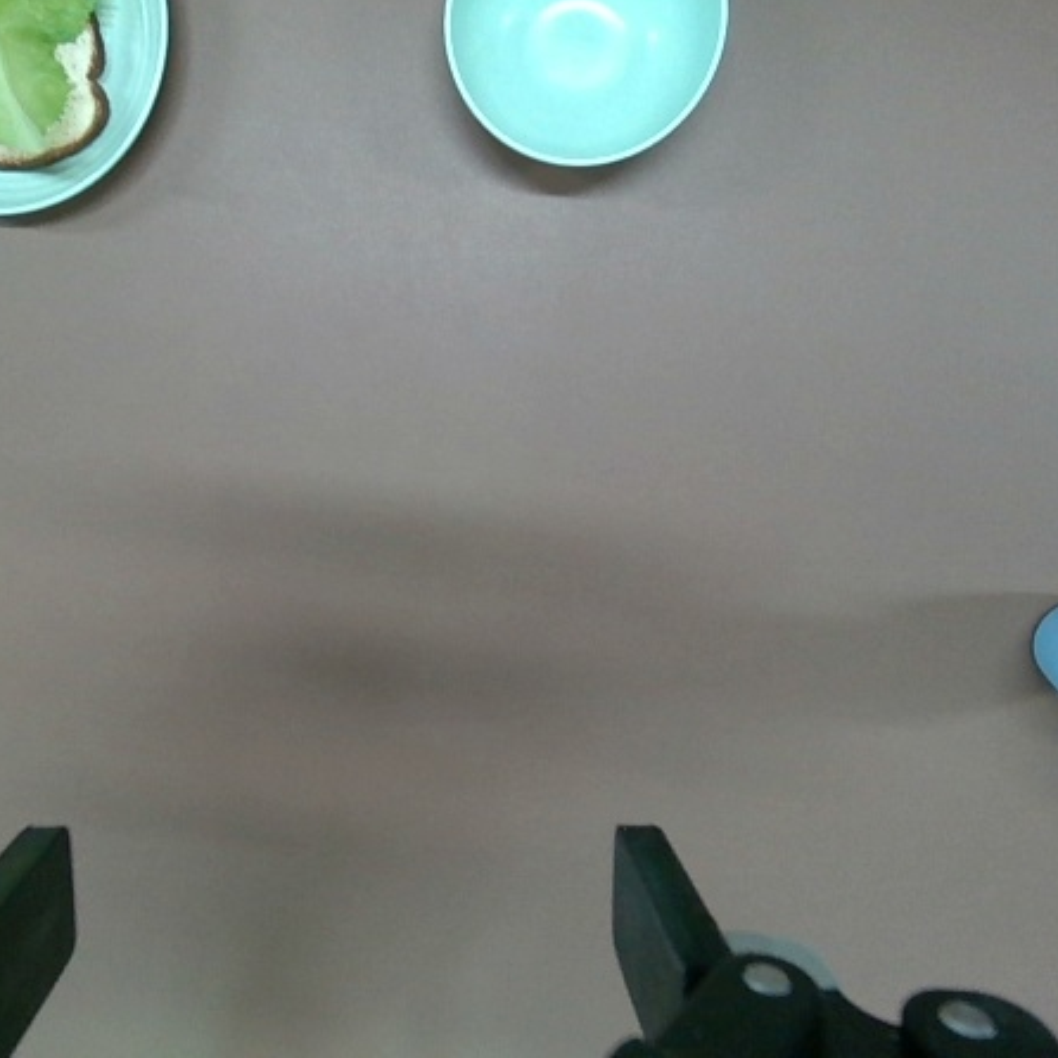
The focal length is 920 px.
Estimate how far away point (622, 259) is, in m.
0.509
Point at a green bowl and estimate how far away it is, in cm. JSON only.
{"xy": [582, 24], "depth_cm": 48.0}
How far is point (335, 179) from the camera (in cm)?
50.9
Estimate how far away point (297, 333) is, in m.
0.525
